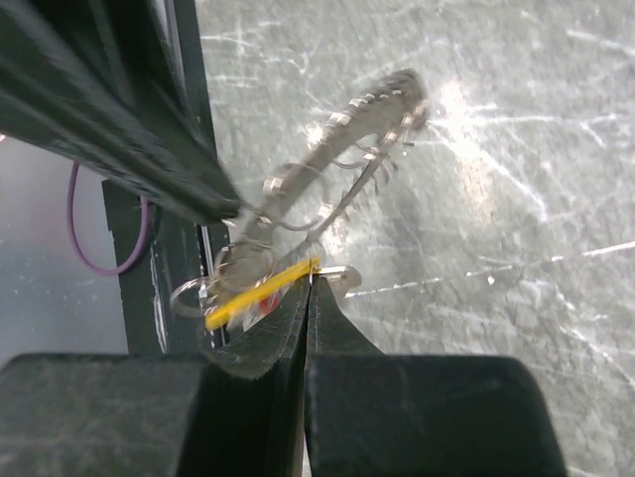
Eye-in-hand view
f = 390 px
grey marbled worktop visible? Yes or no?
yes
